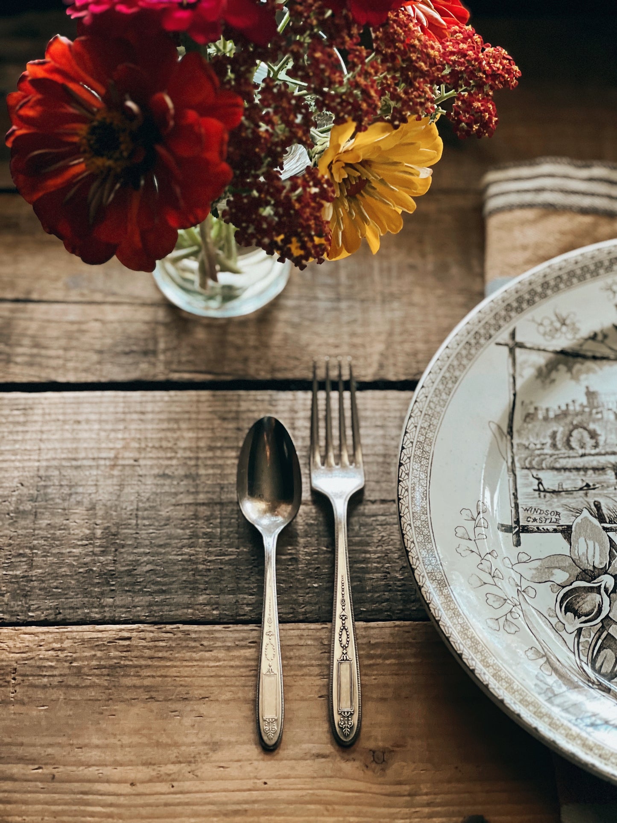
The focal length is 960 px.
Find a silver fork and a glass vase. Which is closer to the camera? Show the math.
Silver fork: at (343, 607), depth ≈ 43.7 cm
Glass vase: at (220, 272), depth ≈ 51.6 cm
Comparison: 43.7 < 51.6
Closer to the camera: silver fork
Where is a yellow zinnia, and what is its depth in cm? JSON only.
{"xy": [376, 179], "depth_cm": 38.7}
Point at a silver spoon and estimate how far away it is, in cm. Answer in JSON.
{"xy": [269, 516], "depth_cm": 46.1}
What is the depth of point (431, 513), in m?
0.432
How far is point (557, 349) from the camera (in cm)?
48.0
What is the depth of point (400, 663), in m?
0.442
